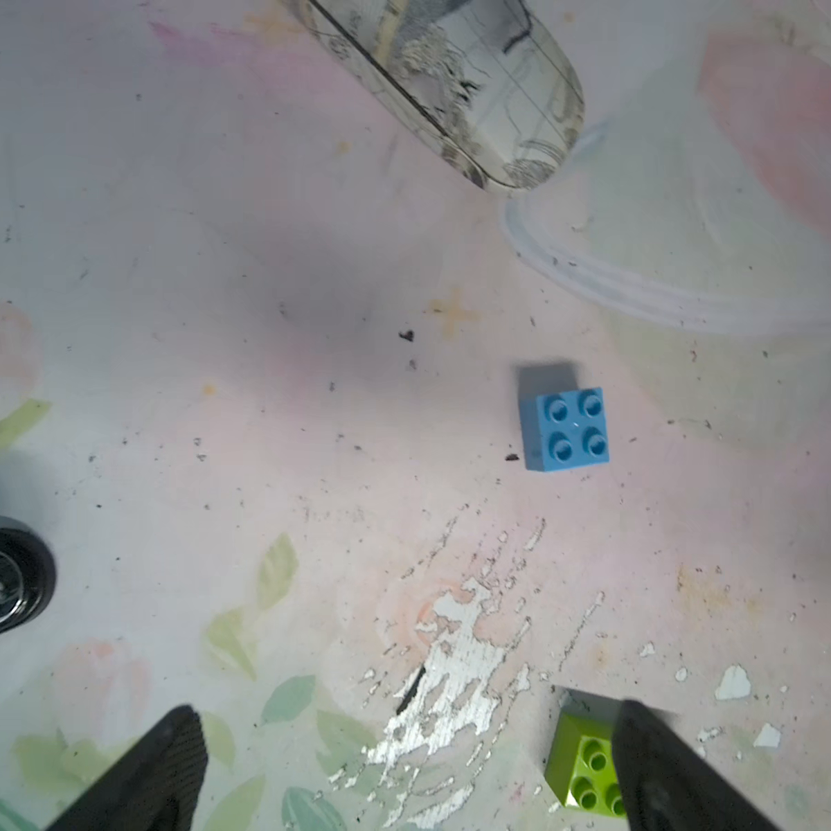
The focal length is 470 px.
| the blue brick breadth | 1.4 inches |
